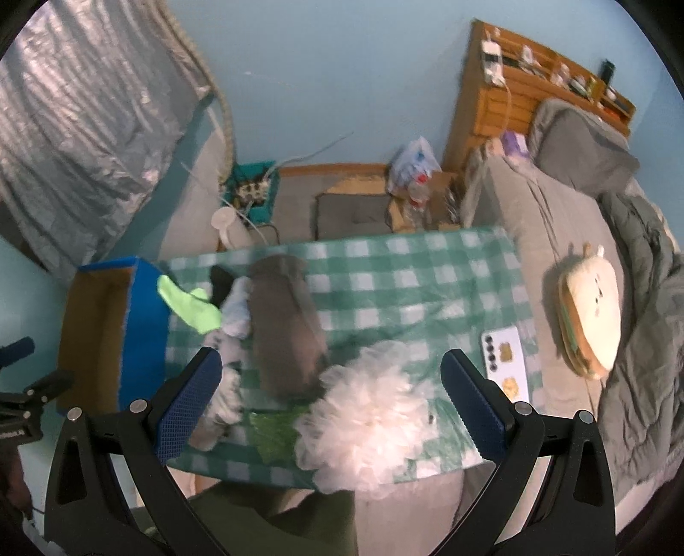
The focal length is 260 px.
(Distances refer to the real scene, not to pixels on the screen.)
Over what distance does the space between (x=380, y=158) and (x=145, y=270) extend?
129.9 cm

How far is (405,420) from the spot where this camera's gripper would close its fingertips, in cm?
16.4

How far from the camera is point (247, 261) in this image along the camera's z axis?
44.0cm

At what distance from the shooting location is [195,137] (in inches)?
37.80

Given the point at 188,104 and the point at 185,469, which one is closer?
the point at 185,469

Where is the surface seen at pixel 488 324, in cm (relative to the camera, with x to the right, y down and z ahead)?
(24.5, 7.5, 35.4)

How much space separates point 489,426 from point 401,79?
4.093 feet

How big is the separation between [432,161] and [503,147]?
1.167ft

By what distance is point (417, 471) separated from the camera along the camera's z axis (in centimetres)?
28.0

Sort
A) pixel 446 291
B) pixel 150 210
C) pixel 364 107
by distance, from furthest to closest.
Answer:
pixel 364 107 → pixel 150 210 → pixel 446 291

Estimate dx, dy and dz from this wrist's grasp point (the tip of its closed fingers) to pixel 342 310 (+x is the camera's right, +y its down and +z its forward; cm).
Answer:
(1.6, 1.4, 26.3)

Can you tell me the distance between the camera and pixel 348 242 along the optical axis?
0.438 meters

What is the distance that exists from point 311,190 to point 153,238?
0.891m

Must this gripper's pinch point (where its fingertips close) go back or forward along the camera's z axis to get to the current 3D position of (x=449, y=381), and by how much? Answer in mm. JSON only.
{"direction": "back", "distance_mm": 34}

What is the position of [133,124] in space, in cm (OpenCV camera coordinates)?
(-58.0, -44.6, 51.2)

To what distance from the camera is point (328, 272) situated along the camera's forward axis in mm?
419

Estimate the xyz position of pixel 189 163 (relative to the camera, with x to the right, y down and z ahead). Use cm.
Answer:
(-61.5, -49.4, 95.3)

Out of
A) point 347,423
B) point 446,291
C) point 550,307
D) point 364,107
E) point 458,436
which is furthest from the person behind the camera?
point 364,107

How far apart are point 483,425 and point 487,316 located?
35.2 cm

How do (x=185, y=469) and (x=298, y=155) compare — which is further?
(x=298, y=155)

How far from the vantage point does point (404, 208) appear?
1216mm

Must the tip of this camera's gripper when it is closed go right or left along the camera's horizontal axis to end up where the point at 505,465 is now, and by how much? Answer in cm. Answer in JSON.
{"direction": "right", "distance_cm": 4.2}

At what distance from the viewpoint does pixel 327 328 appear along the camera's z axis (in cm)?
38.3

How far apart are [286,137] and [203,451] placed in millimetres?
1340

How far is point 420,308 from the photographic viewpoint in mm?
381

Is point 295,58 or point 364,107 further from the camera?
point 364,107

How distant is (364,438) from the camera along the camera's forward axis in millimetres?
219
